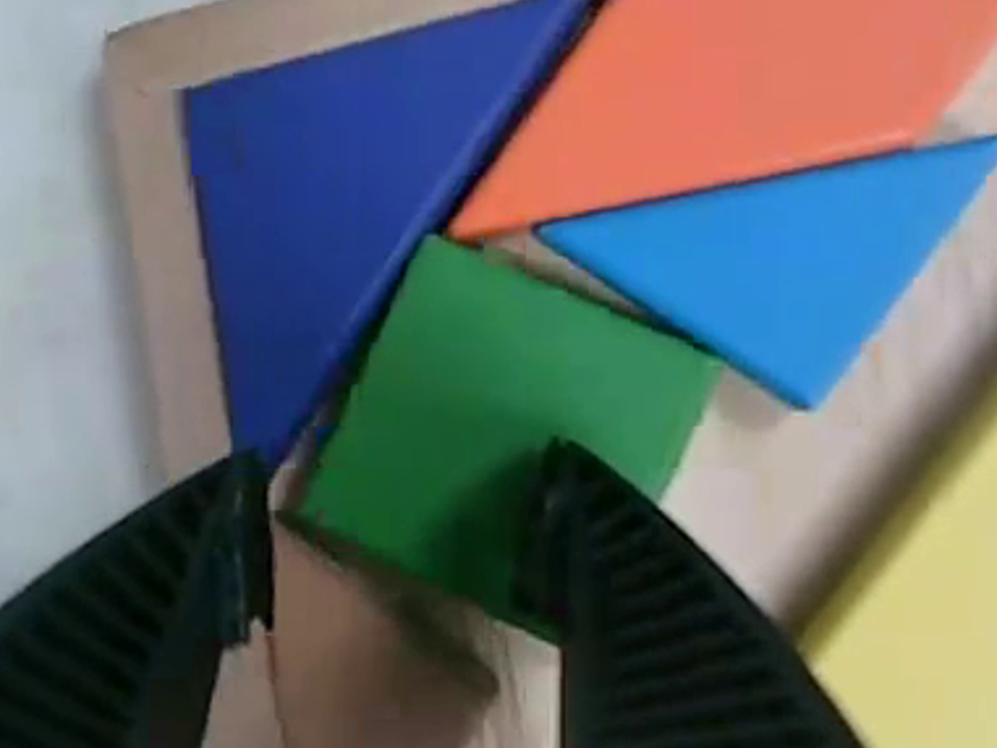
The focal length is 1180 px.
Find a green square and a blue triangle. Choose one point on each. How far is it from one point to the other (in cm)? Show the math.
Green square: at (503, 409), depth ≈ 14.4 cm
Blue triangle: at (341, 158), depth ≈ 15.2 cm
Gap across the image ≈ 3.8 cm
Depth gap = 15.2 - 14.4 = 0.8 cm
Total distance = sqrt(gap across the image^2 + depth gap^2) = sqrt(3.8^2 + 0.8^2) = 3.9 cm
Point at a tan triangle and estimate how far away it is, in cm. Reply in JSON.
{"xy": [370, 723], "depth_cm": 15.0}
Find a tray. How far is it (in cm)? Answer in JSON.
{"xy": [145, 236], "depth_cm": 15.8}
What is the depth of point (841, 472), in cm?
14.8
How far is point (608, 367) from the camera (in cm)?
14.1
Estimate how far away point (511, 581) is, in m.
0.14
